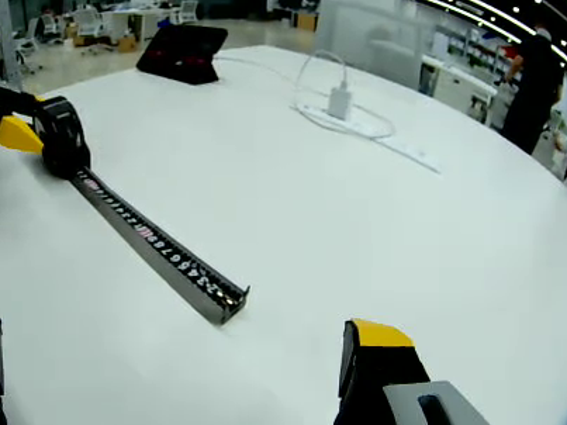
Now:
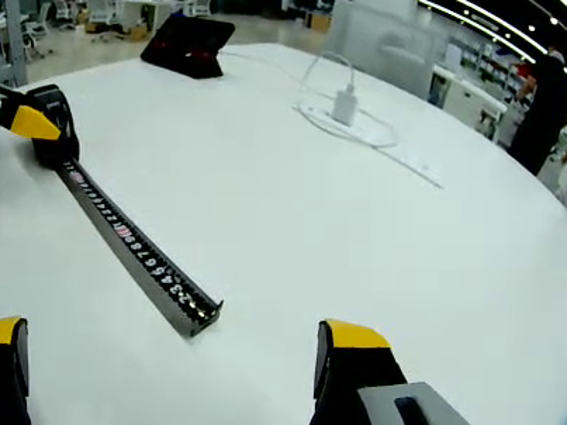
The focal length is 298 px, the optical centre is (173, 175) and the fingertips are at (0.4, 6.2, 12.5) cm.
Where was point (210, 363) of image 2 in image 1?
[234, 352]
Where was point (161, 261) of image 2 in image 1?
[185, 256]
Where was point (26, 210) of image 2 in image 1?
[42, 218]
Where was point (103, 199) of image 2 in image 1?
[120, 203]
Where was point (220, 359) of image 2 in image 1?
[243, 348]
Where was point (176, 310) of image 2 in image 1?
[205, 300]
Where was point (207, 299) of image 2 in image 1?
[234, 287]
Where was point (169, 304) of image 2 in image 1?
[198, 295]
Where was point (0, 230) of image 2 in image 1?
[20, 238]
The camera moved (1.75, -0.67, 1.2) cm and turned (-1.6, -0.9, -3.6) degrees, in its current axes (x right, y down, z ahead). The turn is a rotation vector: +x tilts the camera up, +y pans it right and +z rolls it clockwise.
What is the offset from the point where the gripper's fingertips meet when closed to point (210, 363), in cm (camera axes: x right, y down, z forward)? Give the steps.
In image 1: (234, 352)
Lens distortion: too large to triangulate
Depth by eye ≈ 16.1 cm
Right of the camera ≈ 2.3 cm
Down from the camera ≈ 12.0 cm
Offset = (right, down, depth) - fingertips = (2.3, 12.0, 16.1) - (0.4, 6.2, 12.5) = (1.9, 5.8, 3.6) cm
Between the fingers? no
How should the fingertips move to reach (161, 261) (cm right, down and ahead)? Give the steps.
In image 1: (185, 256)
Lens distortion: small
Without the rotation = (185, 256) rotated by (1.6, 0.9, 3.6) degrees = (185, 248)
Shift in x = 185 - 161 = 24 px
Pixels from centre = 185 - 173 = 12 px
Depth = (focal length * move right - pixels from centre * move ahead) / shift = (298 * 1.75 - 12 * 1.2) / 24 = (521.5 - 14.4) / 24 = 507.1 / 24 = 21.1 cm
Right of the camera ≈ -0.9 cm
Down from the camera ≈ 6.3 cm
Offset = (right, down, depth) - fingertips = (-0.9, 6.3, 21.1) - (0.4, 6.2, 12.5) = (-1.3, 0.1, 8.6) cm
Between the fingers? no
